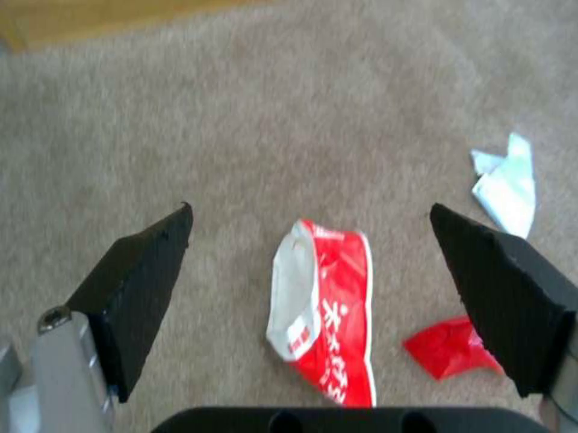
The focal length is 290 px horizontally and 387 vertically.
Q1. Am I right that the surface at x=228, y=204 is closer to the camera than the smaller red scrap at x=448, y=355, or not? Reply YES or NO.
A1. NO.

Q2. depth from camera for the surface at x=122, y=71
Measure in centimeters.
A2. Approx. 39.9 centimeters.

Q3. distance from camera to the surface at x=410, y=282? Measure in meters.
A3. Approx. 0.352 meters.

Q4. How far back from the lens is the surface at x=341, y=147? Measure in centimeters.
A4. Approx. 41.9 centimeters.

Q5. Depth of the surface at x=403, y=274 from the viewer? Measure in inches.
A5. Approx. 14.0 inches.

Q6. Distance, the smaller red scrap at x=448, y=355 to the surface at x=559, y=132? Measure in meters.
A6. Approx. 0.464 meters.

